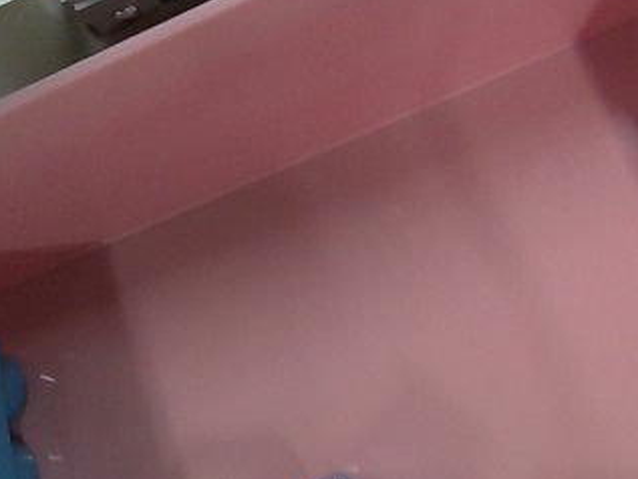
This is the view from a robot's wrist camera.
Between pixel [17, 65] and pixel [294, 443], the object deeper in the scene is pixel [17, 65].
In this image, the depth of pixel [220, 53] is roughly 0.256 meters.
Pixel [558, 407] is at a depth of 0.296 meters.
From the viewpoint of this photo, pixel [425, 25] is 0.278 meters away.
